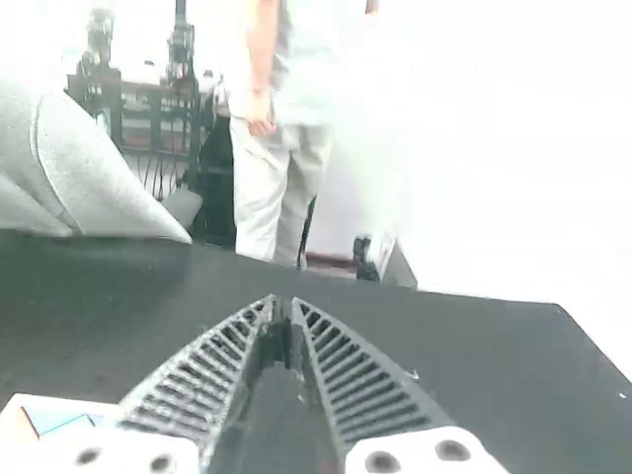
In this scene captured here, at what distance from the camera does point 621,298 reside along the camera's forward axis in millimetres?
731

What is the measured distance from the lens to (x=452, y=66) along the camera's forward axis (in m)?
1.39

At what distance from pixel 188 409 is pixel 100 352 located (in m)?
0.40

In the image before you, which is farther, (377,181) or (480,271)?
(377,181)

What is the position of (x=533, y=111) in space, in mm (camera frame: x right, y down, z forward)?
(494, -264, 995)

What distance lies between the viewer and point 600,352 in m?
0.53

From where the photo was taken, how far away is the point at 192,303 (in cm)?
51.2

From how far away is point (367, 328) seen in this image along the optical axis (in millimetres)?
511

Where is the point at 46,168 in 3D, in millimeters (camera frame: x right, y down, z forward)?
(-309, -73, 530)

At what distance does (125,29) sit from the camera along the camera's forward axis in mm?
2020

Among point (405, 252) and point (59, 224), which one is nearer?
point (59, 224)

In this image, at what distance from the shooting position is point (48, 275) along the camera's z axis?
528mm

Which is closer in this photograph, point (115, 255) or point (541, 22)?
point (115, 255)

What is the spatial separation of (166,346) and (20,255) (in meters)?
0.25

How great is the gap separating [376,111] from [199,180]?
0.77 meters

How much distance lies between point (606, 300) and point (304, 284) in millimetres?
535

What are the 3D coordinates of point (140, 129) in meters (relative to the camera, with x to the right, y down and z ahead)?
(-0.771, -0.458, 2.047)

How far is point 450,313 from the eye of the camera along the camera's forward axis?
0.56 meters

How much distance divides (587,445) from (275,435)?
0.933ft

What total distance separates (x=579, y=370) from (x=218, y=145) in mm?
1533

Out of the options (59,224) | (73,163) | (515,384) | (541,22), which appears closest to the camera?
(515,384)

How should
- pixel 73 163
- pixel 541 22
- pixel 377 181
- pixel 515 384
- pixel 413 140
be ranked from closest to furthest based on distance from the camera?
1. pixel 515 384
2. pixel 73 163
3. pixel 541 22
4. pixel 413 140
5. pixel 377 181

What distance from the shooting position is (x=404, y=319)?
1.751 ft
